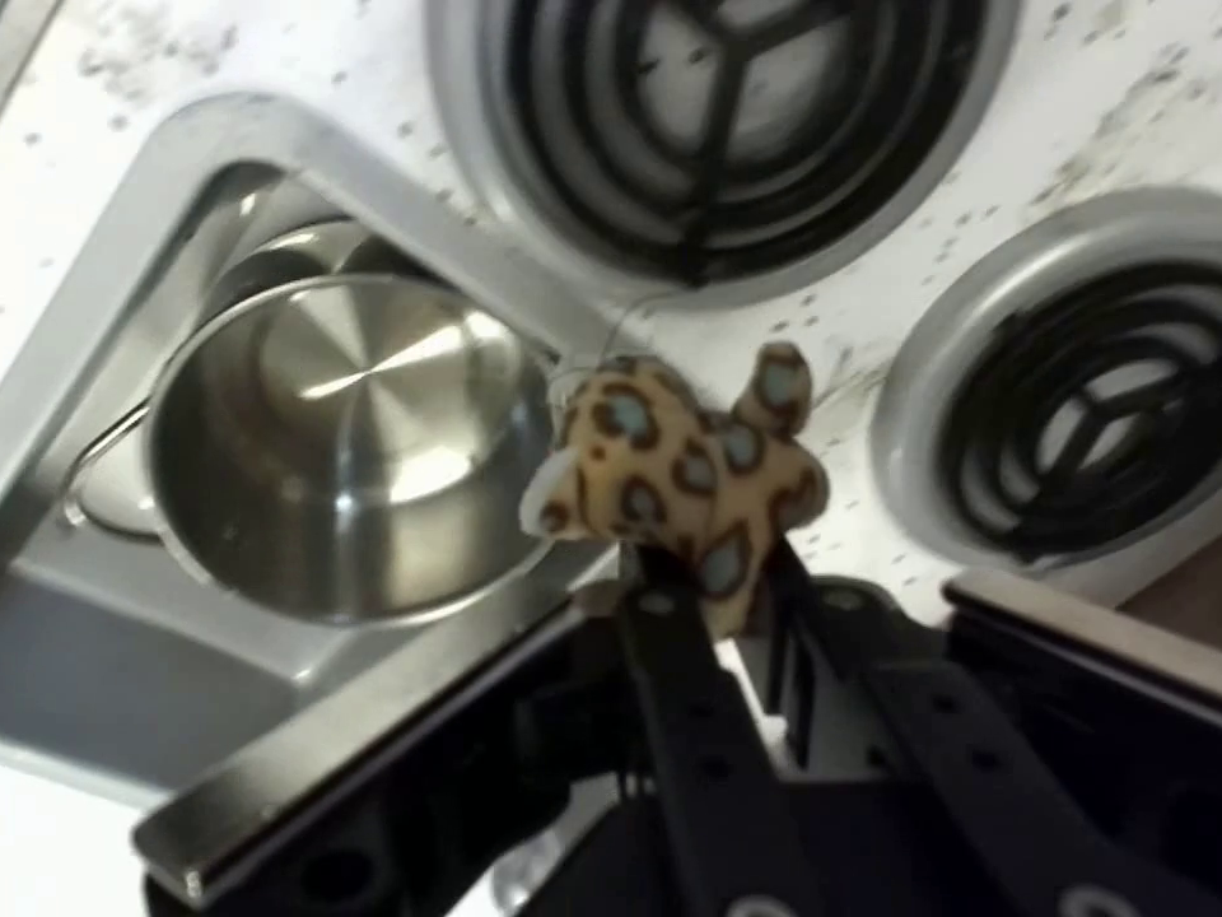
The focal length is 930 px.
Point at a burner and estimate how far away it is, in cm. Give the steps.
Position in the image: (733, 125)
Endpoints: (522, 142), (936, 142)
Size in pixels = 936 - 522 = 414 px
True size ≈ 9.6 cm
Depth = focal length · true size / size in pixels = 930 · 9.6 / 414 = 21.6 cm
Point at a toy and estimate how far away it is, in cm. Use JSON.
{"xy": [677, 475], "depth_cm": 13.8}
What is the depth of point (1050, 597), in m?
0.127
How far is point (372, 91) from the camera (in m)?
0.208
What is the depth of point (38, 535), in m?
0.348
